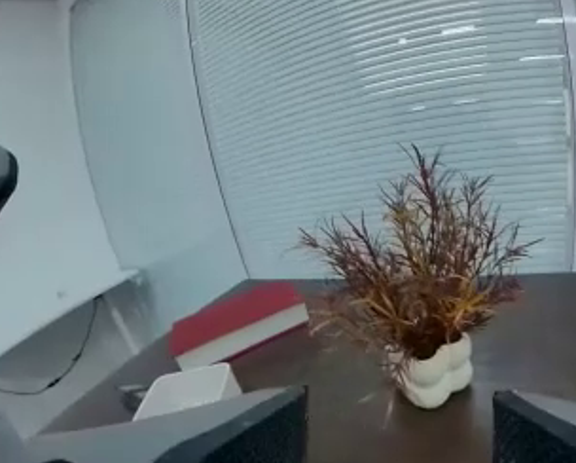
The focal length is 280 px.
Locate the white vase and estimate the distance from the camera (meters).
(427, 367), 0.253 metres
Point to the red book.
(241, 323)
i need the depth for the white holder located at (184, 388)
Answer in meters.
About 0.415 metres
